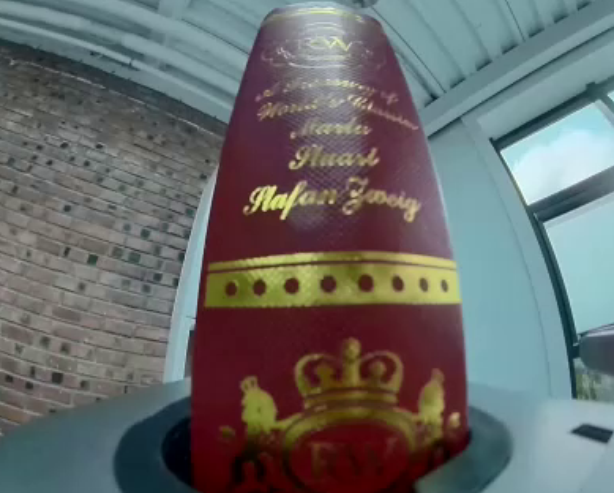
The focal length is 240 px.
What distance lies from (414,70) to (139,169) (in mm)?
1833

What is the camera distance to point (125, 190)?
3.135 ft

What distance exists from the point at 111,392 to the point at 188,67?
162.7 cm

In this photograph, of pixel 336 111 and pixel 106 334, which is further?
pixel 106 334

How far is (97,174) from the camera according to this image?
2.914 feet

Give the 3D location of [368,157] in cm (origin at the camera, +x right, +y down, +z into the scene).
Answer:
(1.8, -2.6, 6.5)

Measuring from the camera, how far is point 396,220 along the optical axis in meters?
0.061

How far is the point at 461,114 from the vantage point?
1.393 m

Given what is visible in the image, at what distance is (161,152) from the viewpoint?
1.129 metres

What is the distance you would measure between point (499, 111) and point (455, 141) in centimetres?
37.6

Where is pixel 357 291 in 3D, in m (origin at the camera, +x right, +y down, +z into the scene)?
(0.012, 0.011, 0.055)

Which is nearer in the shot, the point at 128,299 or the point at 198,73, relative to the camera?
the point at 128,299

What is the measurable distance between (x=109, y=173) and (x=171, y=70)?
2.475ft

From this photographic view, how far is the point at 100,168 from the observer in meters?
0.904

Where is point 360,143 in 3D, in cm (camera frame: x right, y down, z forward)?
(1.6, -3.0, 6.6)

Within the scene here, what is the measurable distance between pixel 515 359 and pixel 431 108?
1.722m

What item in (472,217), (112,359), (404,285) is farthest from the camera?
(472,217)

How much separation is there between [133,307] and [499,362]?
1.680 metres

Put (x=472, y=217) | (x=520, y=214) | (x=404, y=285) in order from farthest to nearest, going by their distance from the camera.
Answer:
(x=472, y=217), (x=520, y=214), (x=404, y=285)

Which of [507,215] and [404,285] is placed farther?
[507,215]

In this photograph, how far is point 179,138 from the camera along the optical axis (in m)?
1.224

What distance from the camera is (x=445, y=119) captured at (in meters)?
1.451

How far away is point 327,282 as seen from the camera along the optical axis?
0.182 ft
